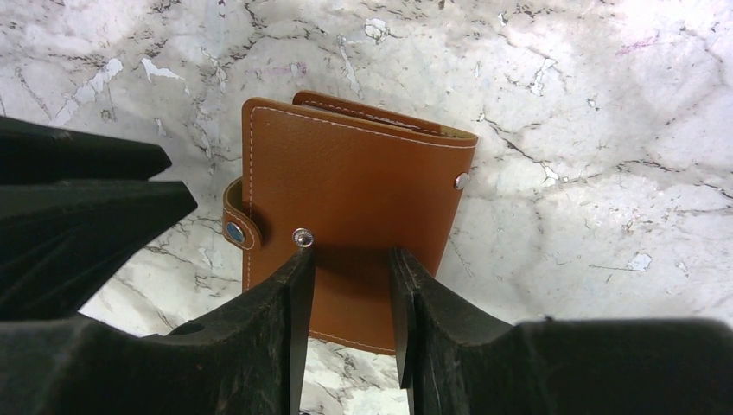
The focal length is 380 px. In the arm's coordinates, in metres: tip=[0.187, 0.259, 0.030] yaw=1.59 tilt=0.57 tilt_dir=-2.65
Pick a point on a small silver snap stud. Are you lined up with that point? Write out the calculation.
Small silver snap stud: at (301, 235)
Where the gripper would land: (352, 256)
Offset right in the image ≈ -0.020 m
Offset up in the image ≈ 0.009 m
Image right, in the arm's axes = (cos(yaw), sin(yaw)) = (cos(1.59), sin(1.59)) = (-0.019, 1.000)
Image up, in the arm's axes = (-sin(yaw), cos(yaw)) = (-1.000, -0.019)
Move = offset right × image right + offset up × image up = -0.020 × (-0.019, 1.000) + 0.009 × (-1.000, -0.019) = (-0.009, -0.020) m
Goal = tip + move = (0.187, 0.259) + (-0.009, -0.020) = (0.178, 0.239) m
Length of the move = √((-0.009)² + (-0.020)²) = 0.022 m
Lined up (within 0.02 m)? 0.022 ≥ 0.02, so no
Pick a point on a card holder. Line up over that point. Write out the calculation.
Card holder: at (354, 169)
Where the gripper would land: (352, 256)
Offset right in the image ≈ 0.003 m
Offset up in the image ≈ 0.038 m
Image right, in the arm's axes = (cos(yaw), sin(yaw)) = (cos(1.59), sin(1.59)) = (-0.019, 1.000)
Image up, in the arm's axes = (-sin(yaw), cos(yaw)) = (-1.000, -0.019)
Move = offset right × image right + offset up × image up = 0.003 × (-0.019, 1.000) + 0.038 × (-1.000, -0.019) = (-0.038, 0.002) m
Goal = tip + move = (0.187, 0.259) + (-0.038, 0.002) = (0.149, 0.261) m
Length of the move = √((-0.038)² + 0.002²) = 0.038 m
Already lined up (within 0.02 m)? 0.038 ≥ 0.02, so no
